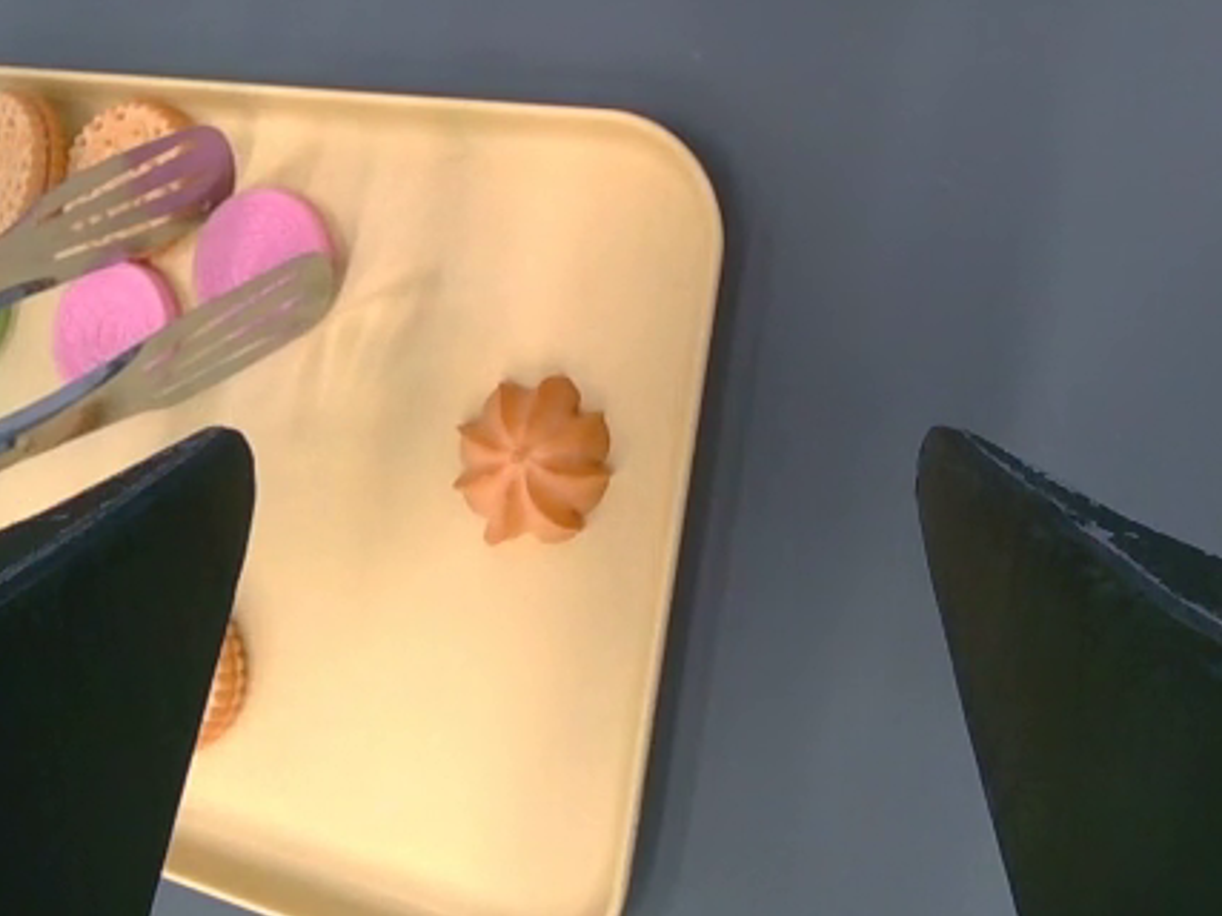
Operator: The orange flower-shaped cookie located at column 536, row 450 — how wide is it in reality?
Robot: 3.8 centimeters
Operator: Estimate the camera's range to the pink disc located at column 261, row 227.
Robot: 32.3 centimeters
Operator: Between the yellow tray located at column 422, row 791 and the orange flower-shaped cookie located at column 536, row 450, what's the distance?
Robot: 9.7 centimeters
